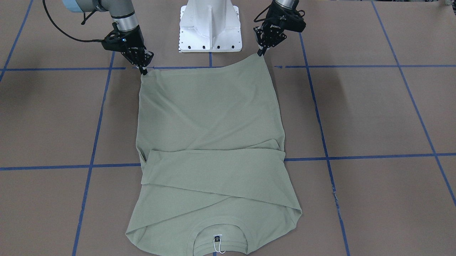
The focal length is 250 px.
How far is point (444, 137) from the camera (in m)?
0.92
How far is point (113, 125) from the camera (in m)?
0.88
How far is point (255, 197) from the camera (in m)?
0.78
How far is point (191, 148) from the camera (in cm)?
83.8
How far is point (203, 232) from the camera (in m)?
0.74
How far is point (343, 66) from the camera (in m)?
1.03
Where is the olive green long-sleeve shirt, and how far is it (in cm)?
(213, 181), 80.0 cm
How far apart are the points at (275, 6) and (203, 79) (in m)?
0.37
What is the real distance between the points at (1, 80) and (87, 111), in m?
0.36
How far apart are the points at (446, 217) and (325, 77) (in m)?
0.62
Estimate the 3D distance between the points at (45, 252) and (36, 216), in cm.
11.5
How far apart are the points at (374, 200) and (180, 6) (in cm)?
110.1
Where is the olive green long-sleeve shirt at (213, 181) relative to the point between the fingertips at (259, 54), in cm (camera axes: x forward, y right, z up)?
-8.7, -16.0, -43.8
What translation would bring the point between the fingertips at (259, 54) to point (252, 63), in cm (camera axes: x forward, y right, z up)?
2.7, -2.6, -2.4
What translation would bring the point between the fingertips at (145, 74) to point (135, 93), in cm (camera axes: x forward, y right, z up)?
-2.1, -3.1, -7.6
